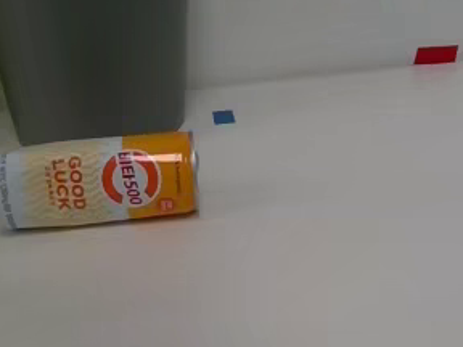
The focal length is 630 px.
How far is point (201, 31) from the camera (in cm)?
66.0
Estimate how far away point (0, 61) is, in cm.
52.5
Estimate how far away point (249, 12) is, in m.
0.650
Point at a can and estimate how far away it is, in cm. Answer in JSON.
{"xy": [156, 174], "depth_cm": 38.7}
